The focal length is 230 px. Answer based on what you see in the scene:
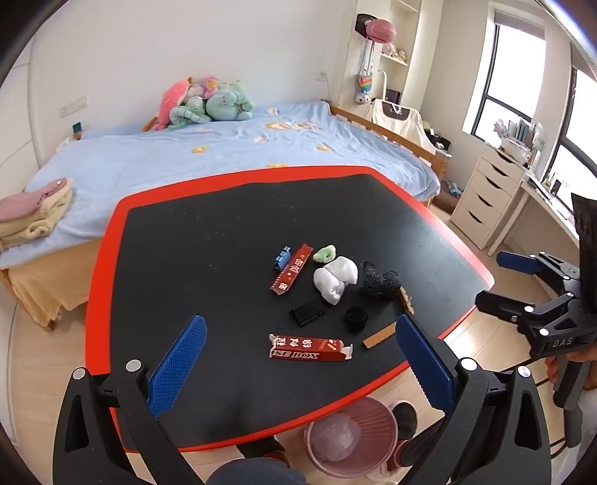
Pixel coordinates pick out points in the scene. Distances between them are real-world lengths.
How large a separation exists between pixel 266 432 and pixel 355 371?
12.0 centimetres

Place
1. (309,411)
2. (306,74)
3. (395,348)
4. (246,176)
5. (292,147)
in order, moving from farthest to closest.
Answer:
(306,74)
(292,147)
(246,176)
(395,348)
(309,411)

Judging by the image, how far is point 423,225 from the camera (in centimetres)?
47.1

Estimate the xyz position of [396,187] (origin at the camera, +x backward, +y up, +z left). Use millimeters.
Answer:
(-592, 184, -270)

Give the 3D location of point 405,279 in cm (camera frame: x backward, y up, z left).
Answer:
(-34.4, -4.4, -16.8)

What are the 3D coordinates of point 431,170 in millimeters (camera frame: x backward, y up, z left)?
(-885, 379, -597)

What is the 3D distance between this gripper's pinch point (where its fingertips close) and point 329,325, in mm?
158

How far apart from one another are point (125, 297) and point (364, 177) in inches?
24.34

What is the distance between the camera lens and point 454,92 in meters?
1.382

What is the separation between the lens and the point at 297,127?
1.166m

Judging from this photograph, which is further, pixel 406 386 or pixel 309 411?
pixel 406 386

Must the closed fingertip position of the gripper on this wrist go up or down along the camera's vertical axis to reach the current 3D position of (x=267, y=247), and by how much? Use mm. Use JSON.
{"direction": "up", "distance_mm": 43}

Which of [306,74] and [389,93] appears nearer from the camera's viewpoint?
[306,74]

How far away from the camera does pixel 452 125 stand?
159.6 centimetres

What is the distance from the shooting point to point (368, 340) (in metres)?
0.258

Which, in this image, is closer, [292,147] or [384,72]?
[292,147]

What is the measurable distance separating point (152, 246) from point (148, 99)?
1389mm

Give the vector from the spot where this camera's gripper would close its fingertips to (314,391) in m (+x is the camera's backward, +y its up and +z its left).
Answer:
(-0.082, -0.112, -0.014)

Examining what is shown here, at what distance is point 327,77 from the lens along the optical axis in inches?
54.57

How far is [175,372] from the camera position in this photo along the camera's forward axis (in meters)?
0.074

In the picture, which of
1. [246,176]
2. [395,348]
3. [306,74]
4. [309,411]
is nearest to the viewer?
[309,411]

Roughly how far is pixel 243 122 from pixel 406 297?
1269 millimetres

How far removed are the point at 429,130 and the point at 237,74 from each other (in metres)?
1.684

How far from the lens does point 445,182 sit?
1.817m

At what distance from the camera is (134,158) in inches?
28.28

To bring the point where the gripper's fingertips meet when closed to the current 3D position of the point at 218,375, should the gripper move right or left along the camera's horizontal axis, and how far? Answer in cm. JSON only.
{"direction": "left", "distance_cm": 8.9}

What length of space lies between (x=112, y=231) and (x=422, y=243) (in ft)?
2.037
